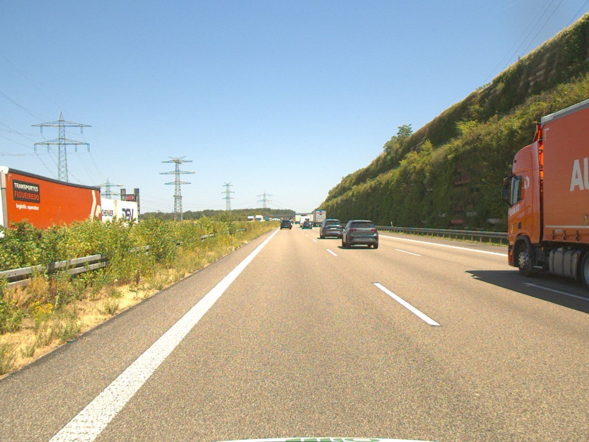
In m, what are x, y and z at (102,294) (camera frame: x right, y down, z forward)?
(-3.80, 1.38, 11.82)

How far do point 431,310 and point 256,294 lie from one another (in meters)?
3.78

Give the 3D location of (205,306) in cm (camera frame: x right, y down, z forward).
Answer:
(-159, 145, 1066)

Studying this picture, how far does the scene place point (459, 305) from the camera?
1078 cm

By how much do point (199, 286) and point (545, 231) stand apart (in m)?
8.94

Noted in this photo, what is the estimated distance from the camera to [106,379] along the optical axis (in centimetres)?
574

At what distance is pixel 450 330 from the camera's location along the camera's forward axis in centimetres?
838

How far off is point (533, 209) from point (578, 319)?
7306mm

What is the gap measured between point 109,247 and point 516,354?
34.2 ft

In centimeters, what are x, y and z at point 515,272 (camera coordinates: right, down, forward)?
(656, 144, 1758)

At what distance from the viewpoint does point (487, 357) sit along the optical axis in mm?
6699

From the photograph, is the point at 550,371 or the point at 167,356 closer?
the point at 550,371

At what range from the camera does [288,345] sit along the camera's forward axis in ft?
24.2

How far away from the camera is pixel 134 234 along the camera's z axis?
17.9 metres

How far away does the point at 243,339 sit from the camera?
7.68 metres

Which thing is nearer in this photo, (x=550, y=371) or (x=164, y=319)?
(x=550, y=371)

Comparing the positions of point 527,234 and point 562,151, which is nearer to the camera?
point 562,151

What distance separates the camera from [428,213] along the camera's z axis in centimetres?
6759

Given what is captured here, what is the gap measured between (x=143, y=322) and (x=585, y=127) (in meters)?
10.5

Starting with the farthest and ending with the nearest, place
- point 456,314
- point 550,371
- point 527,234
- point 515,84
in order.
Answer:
point 515,84
point 527,234
point 456,314
point 550,371

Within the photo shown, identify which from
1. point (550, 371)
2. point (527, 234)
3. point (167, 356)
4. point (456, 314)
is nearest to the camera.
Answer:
point (550, 371)

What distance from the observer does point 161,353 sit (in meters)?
6.85

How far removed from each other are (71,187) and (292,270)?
67.8ft
